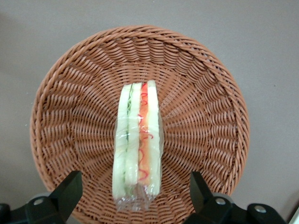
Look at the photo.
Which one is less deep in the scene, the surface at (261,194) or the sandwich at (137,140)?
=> The sandwich at (137,140).
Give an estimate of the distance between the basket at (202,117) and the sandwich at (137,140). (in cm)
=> 13.0 cm.
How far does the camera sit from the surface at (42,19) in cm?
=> 28.7 cm.
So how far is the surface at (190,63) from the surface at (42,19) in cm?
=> 23.6 cm.
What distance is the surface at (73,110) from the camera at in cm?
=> 28.9 cm.
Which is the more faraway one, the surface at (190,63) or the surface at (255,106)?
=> The surface at (255,106).
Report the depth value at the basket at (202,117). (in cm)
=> 27.7 cm.
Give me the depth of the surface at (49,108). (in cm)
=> 25.7 cm.
